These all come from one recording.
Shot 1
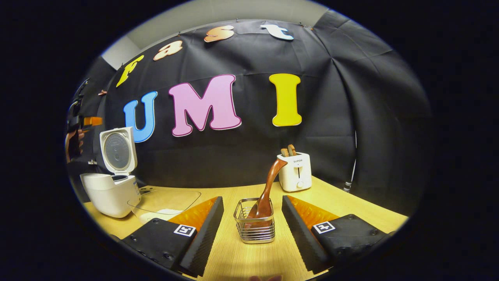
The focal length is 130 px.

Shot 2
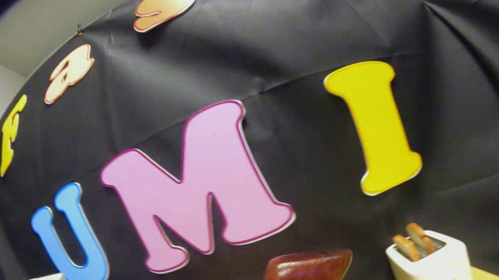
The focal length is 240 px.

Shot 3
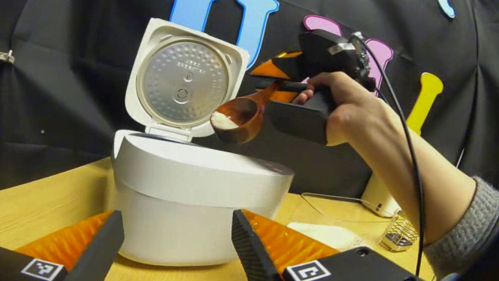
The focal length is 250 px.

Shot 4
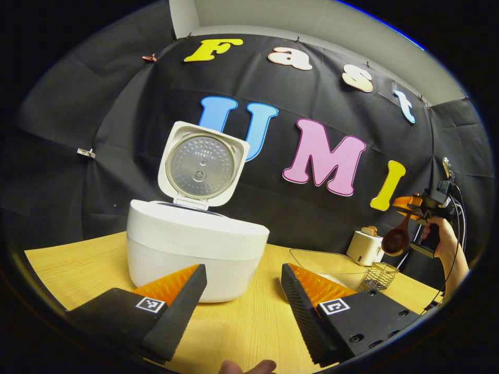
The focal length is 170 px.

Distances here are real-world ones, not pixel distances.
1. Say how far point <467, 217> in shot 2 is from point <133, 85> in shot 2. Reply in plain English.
89.8 centimeters or so.
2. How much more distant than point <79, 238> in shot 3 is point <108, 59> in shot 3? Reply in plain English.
Just about 55.4 centimeters.
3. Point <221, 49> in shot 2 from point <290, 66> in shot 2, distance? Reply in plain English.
17.1 centimeters or so.
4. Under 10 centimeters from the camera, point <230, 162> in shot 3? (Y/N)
N
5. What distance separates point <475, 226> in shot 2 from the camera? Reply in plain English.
Approximately 33.1 centimeters.
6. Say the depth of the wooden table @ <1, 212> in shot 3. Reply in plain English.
I'd say 18.6 centimeters.
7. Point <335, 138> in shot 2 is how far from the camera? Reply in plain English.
43.4 centimeters, roughly.
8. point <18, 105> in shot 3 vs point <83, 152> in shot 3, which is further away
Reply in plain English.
Probably point <83, 152> in shot 3.
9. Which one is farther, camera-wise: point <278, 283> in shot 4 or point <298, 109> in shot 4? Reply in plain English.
The more distant is point <298, 109> in shot 4.
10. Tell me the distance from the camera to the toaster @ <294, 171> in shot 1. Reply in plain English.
Maybe 45.8 centimeters.
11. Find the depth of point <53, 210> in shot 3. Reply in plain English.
About 26.9 centimeters.
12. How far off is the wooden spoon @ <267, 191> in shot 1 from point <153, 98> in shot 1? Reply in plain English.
~76.0 centimeters
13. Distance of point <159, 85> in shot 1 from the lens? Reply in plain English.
Maybe 49.5 centimeters.
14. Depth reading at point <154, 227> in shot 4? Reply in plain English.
The camera is 18.1 centimeters from point <154, 227> in shot 4.
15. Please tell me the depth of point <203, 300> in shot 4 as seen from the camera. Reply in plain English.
Looks like 21.4 centimeters.
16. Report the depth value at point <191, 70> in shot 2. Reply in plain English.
50.9 centimeters or so.
